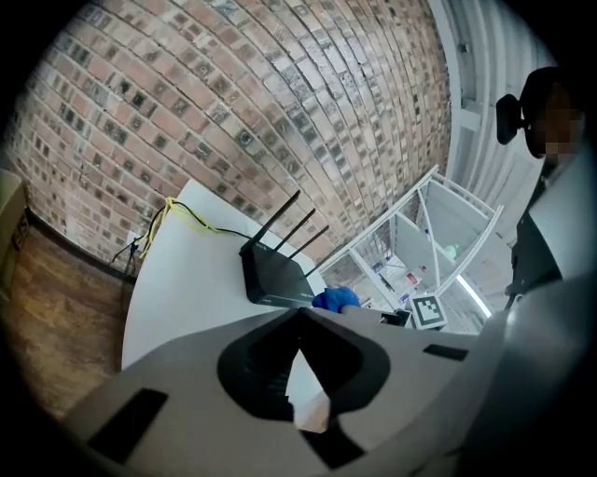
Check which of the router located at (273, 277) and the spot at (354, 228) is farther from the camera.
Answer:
The spot at (354, 228) is further away.
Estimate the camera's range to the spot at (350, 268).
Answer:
I'd estimate 142.7 cm.
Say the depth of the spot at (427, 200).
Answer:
Estimated at 104.8 cm.
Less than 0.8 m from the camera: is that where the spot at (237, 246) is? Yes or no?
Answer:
yes
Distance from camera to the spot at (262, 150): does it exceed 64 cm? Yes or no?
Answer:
no
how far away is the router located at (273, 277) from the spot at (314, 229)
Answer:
I'd say 50.8 cm.
